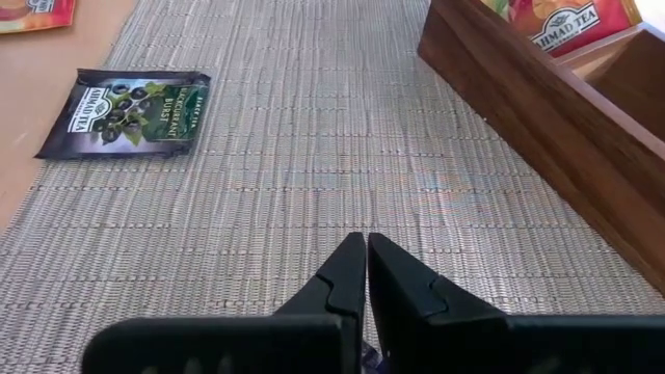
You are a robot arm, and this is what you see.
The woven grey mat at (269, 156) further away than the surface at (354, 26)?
no
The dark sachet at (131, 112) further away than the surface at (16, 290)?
yes
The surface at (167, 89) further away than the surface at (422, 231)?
yes
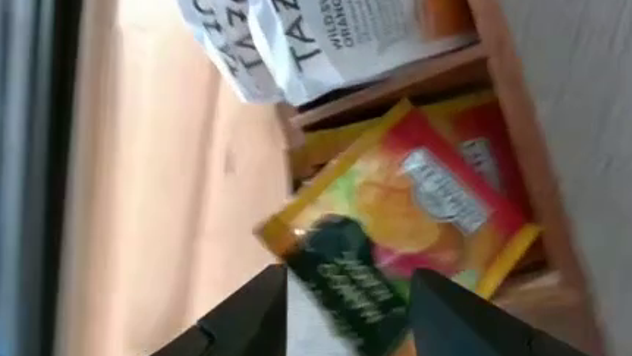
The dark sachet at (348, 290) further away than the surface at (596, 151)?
no
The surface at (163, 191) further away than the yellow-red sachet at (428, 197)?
yes
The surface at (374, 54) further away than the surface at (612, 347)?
no
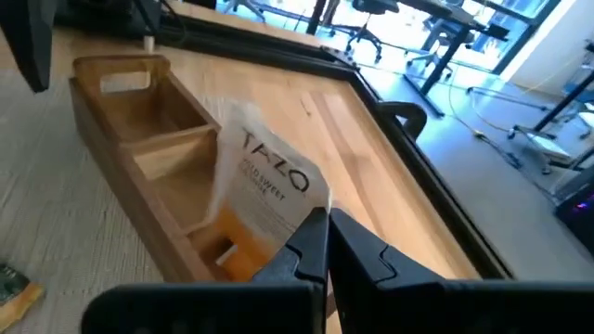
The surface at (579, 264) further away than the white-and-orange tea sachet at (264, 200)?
yes
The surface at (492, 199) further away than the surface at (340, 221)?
yes
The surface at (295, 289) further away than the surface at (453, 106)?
no
